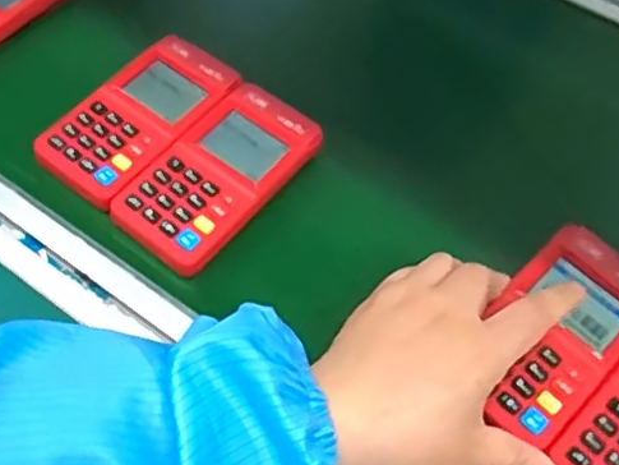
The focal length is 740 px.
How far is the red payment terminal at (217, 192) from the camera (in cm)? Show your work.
Endpoints: (286, 103), (145, 247)
Real size ~ 12.7 cm
Size in the image = sqrt((286 - 145)**2 + (247 - 103)**2) = 202 px
Depth = focal length * real size / size in the image = 740 * 12.7 / 202 = 46.5 cm
